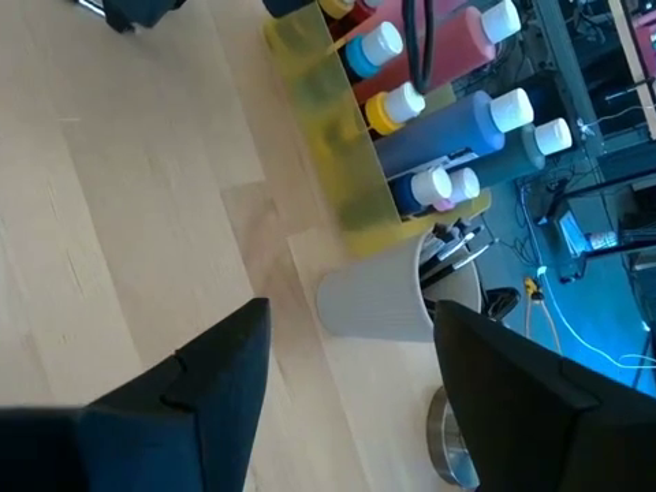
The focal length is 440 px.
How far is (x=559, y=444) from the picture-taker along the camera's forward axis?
0.205 ft

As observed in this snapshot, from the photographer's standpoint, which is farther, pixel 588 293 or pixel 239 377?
pixel 588 293

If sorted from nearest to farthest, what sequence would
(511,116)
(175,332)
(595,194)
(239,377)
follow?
(239,377) < (175,332) < (511,116) < (595,194)

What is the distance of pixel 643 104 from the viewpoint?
2.44 m

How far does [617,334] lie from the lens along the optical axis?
3.73m

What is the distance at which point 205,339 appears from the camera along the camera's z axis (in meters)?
0.08

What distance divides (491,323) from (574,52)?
313.9cm

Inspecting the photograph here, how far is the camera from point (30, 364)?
21.9 centimetres

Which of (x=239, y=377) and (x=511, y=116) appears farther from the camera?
(x=511, y=116)

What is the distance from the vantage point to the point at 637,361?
12.897 ft

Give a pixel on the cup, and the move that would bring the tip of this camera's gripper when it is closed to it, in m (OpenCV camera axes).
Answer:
(376, 299), offset (0.026, 0.020, 0.204)

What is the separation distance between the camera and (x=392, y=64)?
399mm

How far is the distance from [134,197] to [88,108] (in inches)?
2.38

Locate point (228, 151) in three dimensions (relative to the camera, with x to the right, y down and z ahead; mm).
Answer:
(-76, -73, 337)

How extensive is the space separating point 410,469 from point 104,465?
42.1 centimetres

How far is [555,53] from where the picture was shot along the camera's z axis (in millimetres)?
2619

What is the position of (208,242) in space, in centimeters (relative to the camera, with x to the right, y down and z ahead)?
(-8.3, -0.2, 30.7)

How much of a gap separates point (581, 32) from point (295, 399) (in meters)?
3.11
